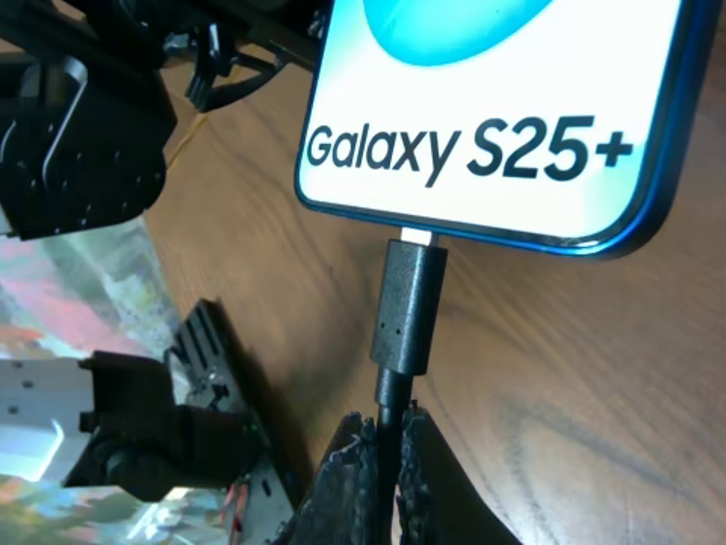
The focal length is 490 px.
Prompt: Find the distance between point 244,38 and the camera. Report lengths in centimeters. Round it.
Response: 13 cm

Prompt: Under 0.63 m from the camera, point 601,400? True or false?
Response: true

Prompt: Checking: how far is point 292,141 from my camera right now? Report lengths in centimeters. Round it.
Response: 61 cm

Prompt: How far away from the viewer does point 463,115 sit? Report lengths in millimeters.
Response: 78 mm

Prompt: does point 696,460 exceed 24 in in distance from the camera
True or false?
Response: false

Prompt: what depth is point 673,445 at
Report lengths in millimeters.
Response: 252 mm

